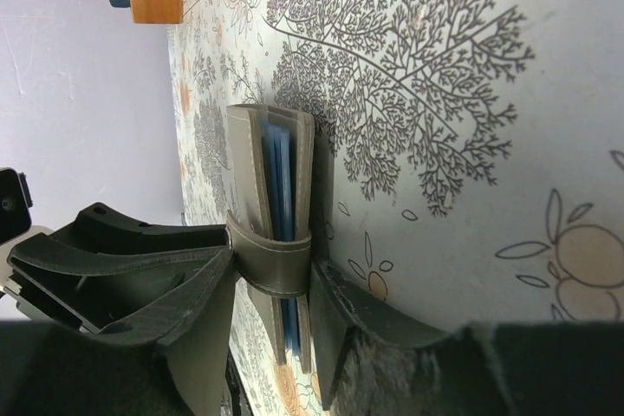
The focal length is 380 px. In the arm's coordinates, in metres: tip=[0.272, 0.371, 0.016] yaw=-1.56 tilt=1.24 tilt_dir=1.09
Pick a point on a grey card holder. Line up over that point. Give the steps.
Grey card holder: pixel (274, 260)
Where the gripper would land: (311, 250)
Offset right in the image ≈ 0.015 m (measured parallel to the ground, though from here the point appears left of the landing spot)
Offset up in the image ≈ 0.009 m (measured parallel to the ground, though from here the point appears below the landing spot)
Image right, in the arm's axes = (cos(yaw), sin(yaw)) = (cos(-1.56), sin(-1.56)) = (0.011, -1.000)
Image up, in the arm's axes = (-sin(yaw), cos(yaw)) = (1.000, 0.011)
Move = offset right × image right + offset up × image up = 0.015 × (0.011, -1.000) + 0.009 × (1.000, 0.011) = (0.009, -0.015) m
New position = tip + move = (0.272, 0.371) + (0.009, -0.015) = (0.281, 0.356) m
Length of the move = √(0.009² + (-0.015)²) = 0.017 m
Lined up before moving (within 0.02 m)? 0.017 < 0.02, so yes
